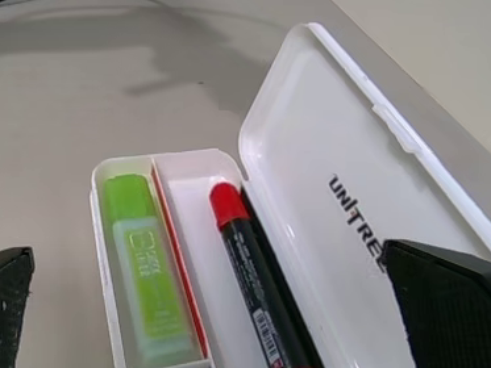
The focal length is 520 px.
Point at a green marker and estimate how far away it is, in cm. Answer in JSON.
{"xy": [166, 343], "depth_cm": 22.2}
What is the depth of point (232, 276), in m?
0.254
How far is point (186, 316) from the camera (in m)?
0.232
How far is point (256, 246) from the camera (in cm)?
24.9
